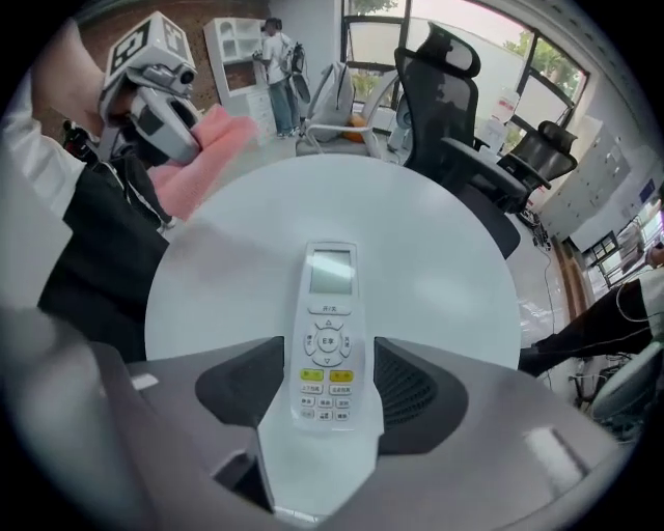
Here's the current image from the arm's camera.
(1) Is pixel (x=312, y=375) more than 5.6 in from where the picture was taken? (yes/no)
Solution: no
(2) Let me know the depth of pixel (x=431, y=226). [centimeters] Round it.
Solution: 19 cm
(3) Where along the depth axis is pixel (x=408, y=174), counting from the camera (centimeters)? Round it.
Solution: 24 cm
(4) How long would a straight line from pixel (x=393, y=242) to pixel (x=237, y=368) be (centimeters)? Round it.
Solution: 18 cm
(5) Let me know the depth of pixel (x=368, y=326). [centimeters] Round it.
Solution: 13 cm
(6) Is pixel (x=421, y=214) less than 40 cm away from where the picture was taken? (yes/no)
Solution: yes
